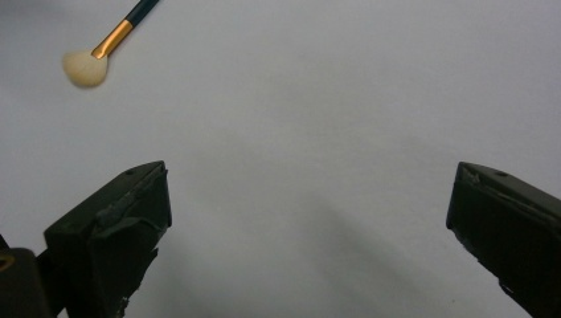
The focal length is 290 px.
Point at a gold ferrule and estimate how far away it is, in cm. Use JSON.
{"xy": [102, 51], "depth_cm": 19.6}
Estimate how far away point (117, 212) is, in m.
0.066
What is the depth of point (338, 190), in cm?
15.5
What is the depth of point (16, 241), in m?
0.155
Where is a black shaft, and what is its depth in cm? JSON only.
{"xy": [132, 16], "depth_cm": 20.9}
